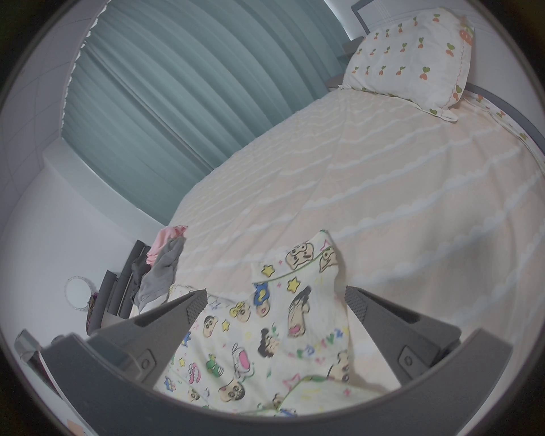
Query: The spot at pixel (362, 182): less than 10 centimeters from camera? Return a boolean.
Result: False
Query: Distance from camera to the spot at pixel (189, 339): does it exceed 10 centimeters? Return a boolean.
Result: True
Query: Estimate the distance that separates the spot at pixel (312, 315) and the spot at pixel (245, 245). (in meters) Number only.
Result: 0.217
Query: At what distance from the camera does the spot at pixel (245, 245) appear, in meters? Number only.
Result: 0.324
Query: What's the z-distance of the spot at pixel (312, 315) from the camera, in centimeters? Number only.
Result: 13.7
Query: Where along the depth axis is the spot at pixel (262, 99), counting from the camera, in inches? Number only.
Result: 38.7
